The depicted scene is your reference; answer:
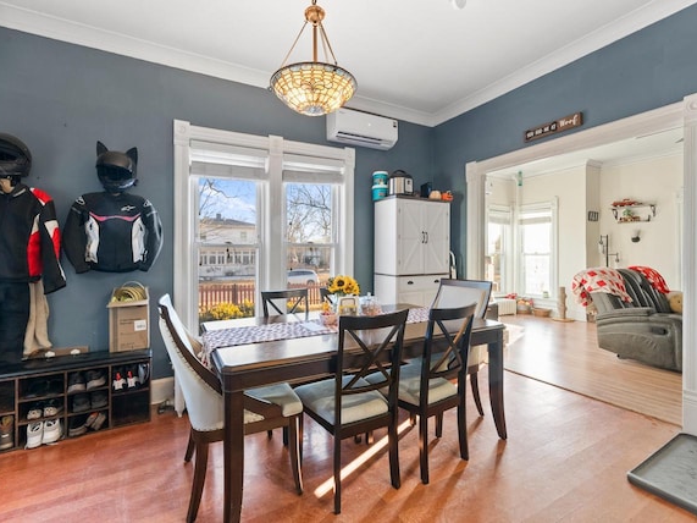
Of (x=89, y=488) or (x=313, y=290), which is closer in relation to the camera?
(x=89, y=488)

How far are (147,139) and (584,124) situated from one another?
12.2 ft

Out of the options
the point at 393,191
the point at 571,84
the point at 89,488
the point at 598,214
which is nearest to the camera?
the point at 89,488

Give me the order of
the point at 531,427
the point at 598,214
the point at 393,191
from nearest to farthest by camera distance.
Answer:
the point at 531,427
the point at 393,191
the point at 598,214

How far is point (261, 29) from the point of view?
2821 millimetres

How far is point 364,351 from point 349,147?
2767 millimetres

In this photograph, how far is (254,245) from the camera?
3.56 meters

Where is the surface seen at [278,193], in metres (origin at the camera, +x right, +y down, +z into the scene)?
(-0.70, -0.67, 3.59)

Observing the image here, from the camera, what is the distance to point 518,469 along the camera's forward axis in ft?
7.14

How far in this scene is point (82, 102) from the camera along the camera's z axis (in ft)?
9.18

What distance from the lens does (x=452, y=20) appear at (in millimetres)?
2744

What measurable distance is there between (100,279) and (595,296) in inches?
209

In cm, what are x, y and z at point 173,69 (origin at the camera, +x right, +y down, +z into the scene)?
(-152, -168, 312)

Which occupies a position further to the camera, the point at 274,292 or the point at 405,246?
the point at 405,246

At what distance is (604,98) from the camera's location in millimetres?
3005

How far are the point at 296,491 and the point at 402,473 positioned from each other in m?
0.63

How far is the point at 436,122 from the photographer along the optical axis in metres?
4.63

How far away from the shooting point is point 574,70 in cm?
320

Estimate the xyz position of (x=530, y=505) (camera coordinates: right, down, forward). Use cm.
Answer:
(93, 125, 188)

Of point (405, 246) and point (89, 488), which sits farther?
point (405, 246)

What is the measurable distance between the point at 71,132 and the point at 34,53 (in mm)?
599

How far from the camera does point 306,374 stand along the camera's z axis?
1815 millimetres

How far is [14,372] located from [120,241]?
1.07 metres
